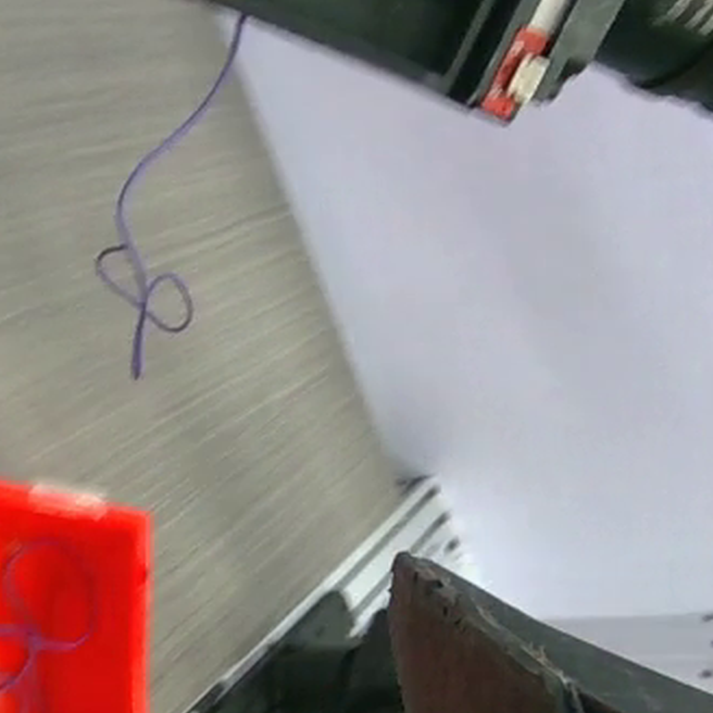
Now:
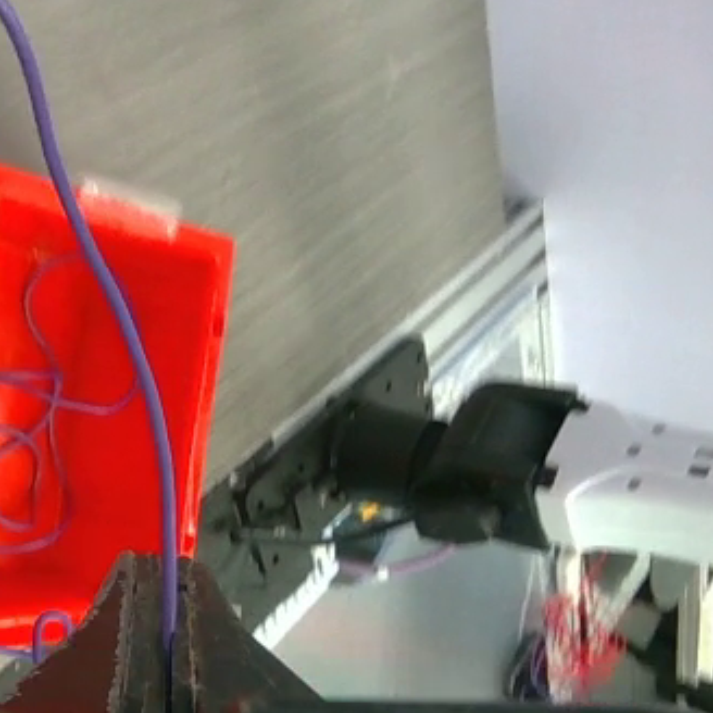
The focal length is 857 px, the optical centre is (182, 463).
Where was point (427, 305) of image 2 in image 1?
[344, 565]
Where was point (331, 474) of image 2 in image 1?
[279, 710]
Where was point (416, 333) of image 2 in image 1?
[338, 588]
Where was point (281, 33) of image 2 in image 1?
[182, 380]
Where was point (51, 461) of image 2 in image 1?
[32, 701]
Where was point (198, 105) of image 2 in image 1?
[125, 433]
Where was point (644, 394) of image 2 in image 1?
[562, 622]
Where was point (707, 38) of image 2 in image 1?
[508, 344]
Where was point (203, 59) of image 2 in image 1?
[125, 403]
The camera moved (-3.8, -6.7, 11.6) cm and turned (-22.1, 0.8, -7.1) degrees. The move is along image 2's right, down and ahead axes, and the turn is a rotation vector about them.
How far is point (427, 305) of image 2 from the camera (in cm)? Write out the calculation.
In image 1: (344, 565)
Lens distortion: small
Without the rotation = (344, 565) rotated by (22.1, -0.8, 7.1) degrees = (342, 249)
Parallax in x = 342 - 427 = -85 px
Pixels from centre = 342 - 182 = 160 px
Depth = (focal length × move right - pixels from centre × move ahead) / parallax = (857 × (-3.8) - 160 × 11.6) / (-85) = (-3256.6 - 1856) / (-85) = -5112.6 / (-85) = 60.1 cm
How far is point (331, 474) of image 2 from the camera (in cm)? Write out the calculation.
In image 1: (279, 710)
Lens distortion: small
Without the rotation = (279, 710) rotated by (22.1, -0.8, 7.1) degrees = (254, 382)
Parallax in y = 382 - 474 = -92 px
Pixels from centre = 382 - 463 = -81 px
Depth = (focal length × move down - pixels from centre × move ahead) / parallax = (857 × (-6.7) - (-81) × 11.6) / (-92) = (-5741.9 - (-939.6)) / (-92) = -4802.3 / (-92) = 52.2 cm
